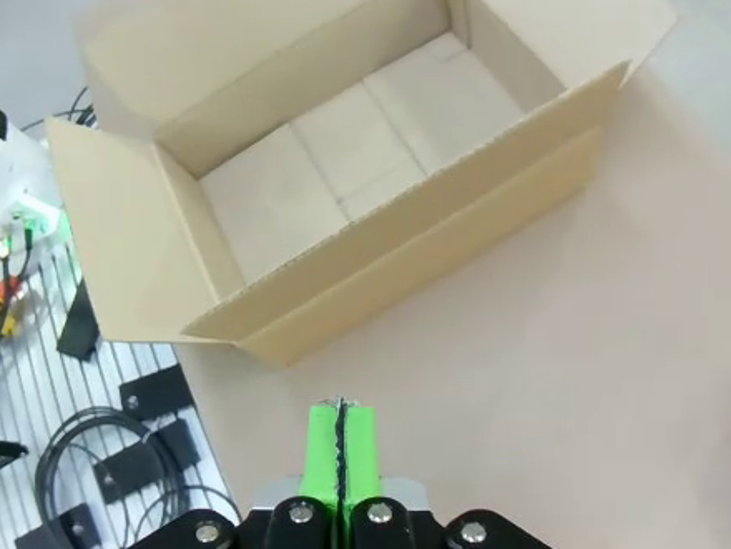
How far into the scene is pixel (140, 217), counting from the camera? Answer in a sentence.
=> It's roughly 49.3 cm from the lens.
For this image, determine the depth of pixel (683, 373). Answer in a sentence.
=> I'd estimate 48.6 cm.
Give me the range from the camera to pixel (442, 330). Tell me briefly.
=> Maybe 55.0 cm.
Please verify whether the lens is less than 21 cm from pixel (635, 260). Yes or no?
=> No
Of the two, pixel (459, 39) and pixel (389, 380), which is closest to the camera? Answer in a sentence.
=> Pixel (389, 380) sits closer.
